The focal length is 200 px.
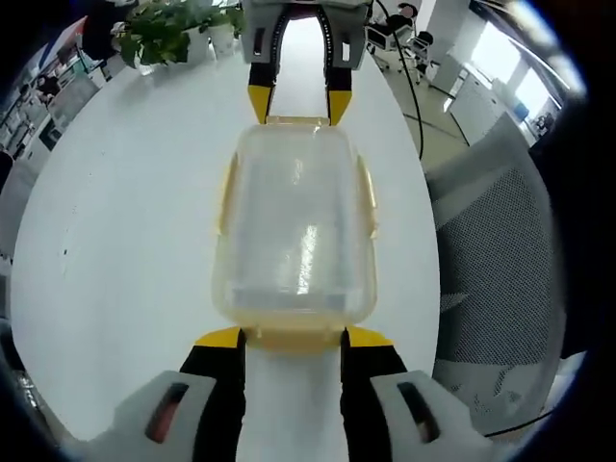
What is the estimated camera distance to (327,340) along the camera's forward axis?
0.359ft

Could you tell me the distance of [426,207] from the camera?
252mm

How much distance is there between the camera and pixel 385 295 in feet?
0.664

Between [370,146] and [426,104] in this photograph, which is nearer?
[370,146]

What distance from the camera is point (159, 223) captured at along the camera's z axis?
208 millimetres

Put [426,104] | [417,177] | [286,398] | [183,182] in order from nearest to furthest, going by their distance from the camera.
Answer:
[286,398], [183,182], [417,177], [426,104]

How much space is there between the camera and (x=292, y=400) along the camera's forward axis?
0.505ft

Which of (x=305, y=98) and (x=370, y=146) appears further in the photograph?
(x=305, y=98)

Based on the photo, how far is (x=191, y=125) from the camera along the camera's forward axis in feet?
0.890

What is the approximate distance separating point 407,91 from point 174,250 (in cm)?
287.0

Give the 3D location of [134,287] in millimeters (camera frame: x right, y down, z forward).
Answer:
(-203, 65, 177)

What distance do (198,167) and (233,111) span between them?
0.131m

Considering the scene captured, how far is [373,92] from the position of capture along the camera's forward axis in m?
0.354

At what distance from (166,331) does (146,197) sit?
178mm

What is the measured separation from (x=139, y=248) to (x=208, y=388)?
22.7 cm

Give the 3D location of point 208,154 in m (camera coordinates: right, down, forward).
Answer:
(-0.132, -0.110, 0.250)

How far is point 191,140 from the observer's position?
25.9 centimetres
